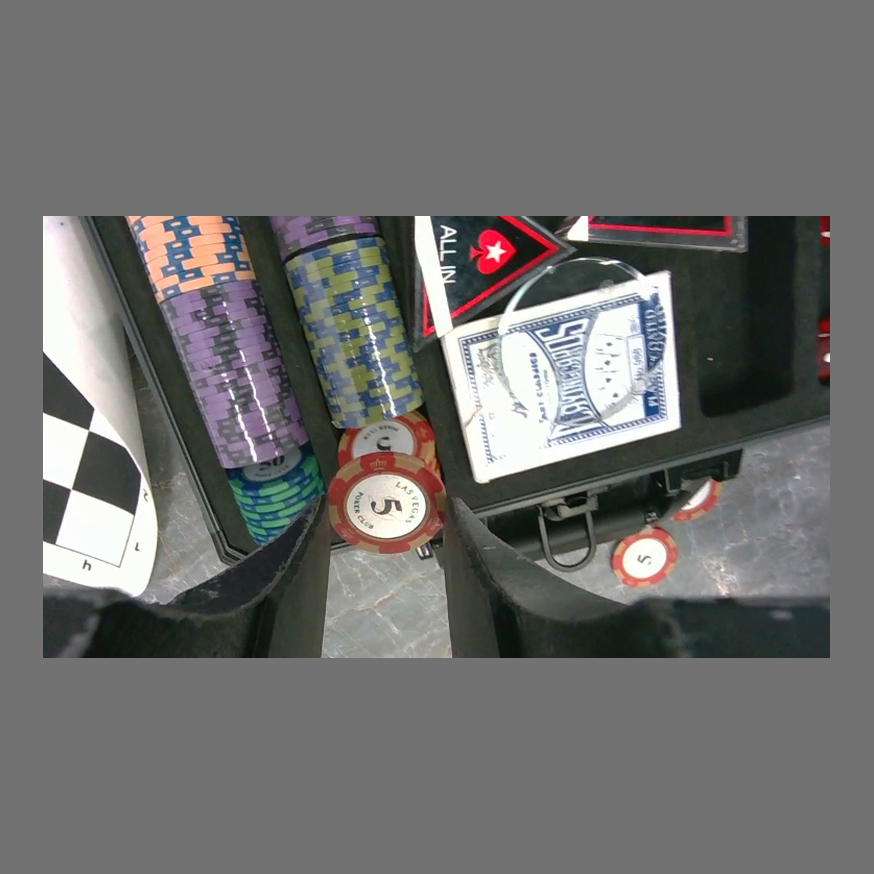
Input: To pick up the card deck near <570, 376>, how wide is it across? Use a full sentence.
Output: The width of the card deck near <570, 376> is 3.6 inches.
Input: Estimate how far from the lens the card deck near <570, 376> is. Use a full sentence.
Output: The card deck near <570, 376> lies at roughly 7.0 inches from the camera.
